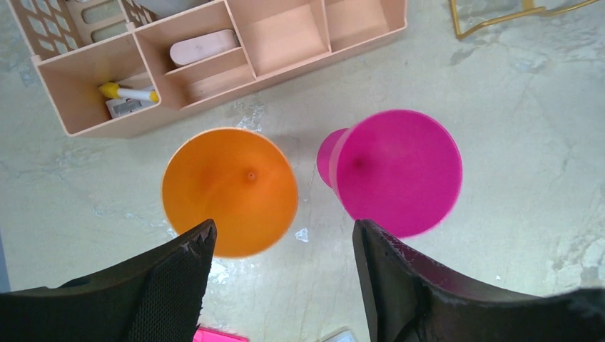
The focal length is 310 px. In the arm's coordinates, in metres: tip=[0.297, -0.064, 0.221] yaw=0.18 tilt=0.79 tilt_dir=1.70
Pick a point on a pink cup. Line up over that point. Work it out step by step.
Pink cup: at (389, 160)
Spot straight below the gripper: (290, 209)
Gap right in the picture ≈ 0.084 m
Gap up in the picture ≈ 0.032 m
Picture right, in the arm's axes = (cos(yaw), sin(yaw)) = (cos(0.18), sin(0.18)) = (0.984, 0.179)
Picture up, in the arm's axes = (-sin(yaw), cos(yaw)) = (-0.179, 0.984)
Move = gap right × picture right + gap up × picture up = 0.084 × (0.984, 0.179) + 0.032 × (-0.179, 0.984) = (0.077, 0.047) m
Target = tip + move = (0.297, -0.064) + (0.077, 0.047) = (0.374, -0.017) m
Distance to move = √(0.077² + 0.047²) = 0.090 m
Lined up before moving (within 0.02 m)? 0.090 ≥ 0.02, so no
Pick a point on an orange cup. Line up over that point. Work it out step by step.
Orange cup: at (227, 182)
Spot straight below the gripper: (290, 209)
Gap right in the picture ≈ -0.056 m
Gap up in the picture ≈ 0.012 m
Picture right, in the arm's axes = (cos(yaw), sin(yaw)) = (cos(0.18), sin(0.18)) = (0.984, 0.179)
Picture up, in the arm's axes = (-sin(yaw), cos(yaw)) = (-0.179, 0.984)
Move = gap right × picture right + gap up × picture up = -0.056 × (0.984, 0.179) + 0.012 × (-0.179, 0.984) = (-0.057, 0.002) m
Target = tip + move = (0.297, -0.064) + (-0.057, 0.002) = (0.240, -0.062) m
Distance to move = √((-0.057)² + 0.002²) = 0.057 m
Lined up before moving (within 0.02 m)? 0.057 ≥ 0.02, so no
